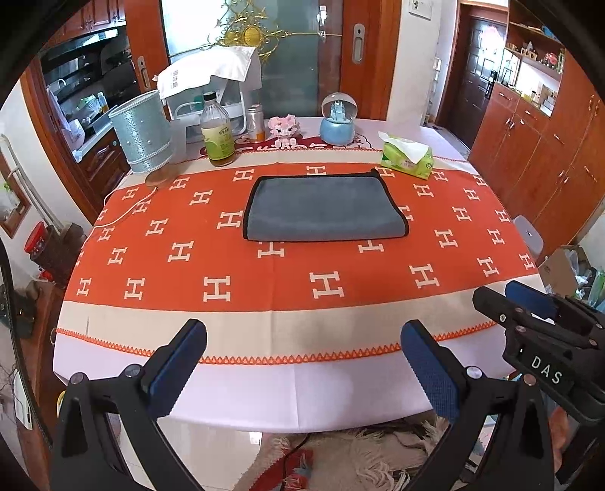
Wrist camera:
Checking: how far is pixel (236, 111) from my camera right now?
Around 577 millimetres
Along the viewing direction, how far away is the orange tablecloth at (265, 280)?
Around 363 millimetres
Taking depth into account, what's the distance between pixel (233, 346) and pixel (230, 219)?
Around 247 millimetres
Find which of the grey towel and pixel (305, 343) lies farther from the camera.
The grey towel
